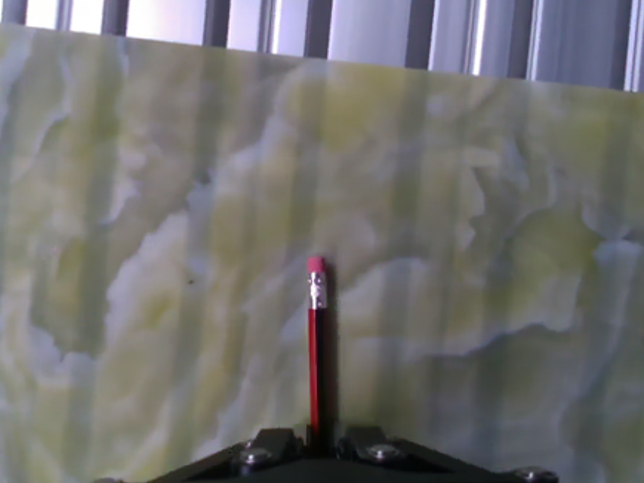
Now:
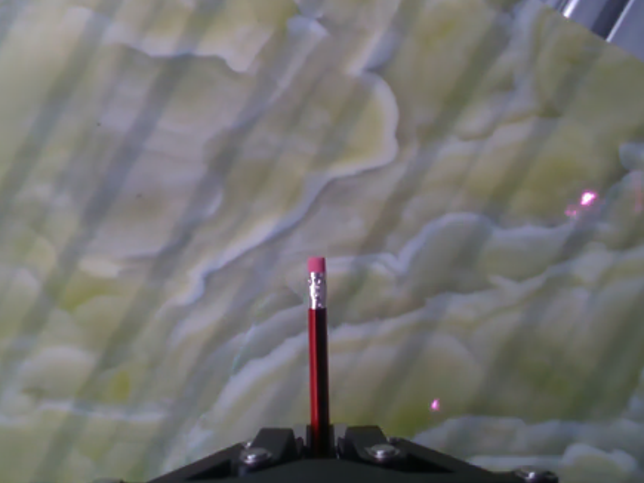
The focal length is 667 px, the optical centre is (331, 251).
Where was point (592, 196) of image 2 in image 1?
out of view
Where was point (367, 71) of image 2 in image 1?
out of view
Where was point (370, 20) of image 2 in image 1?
out of view
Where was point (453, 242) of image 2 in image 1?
out of view
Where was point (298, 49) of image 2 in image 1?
[618, 280]
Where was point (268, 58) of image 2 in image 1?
[590, 303]
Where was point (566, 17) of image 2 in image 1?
out of view
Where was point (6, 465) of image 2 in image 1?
out of view
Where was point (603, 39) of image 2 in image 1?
out of view
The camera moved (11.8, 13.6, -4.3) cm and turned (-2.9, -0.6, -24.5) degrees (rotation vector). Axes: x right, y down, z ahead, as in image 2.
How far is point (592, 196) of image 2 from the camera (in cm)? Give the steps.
In image 1: out of view, so can't triangulate
Estimated depth ~ 30.5 cm
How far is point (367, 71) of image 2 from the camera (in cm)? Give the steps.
In image 1: out of view, so can't triangulate
Estimated depth ~ 30.5 cm
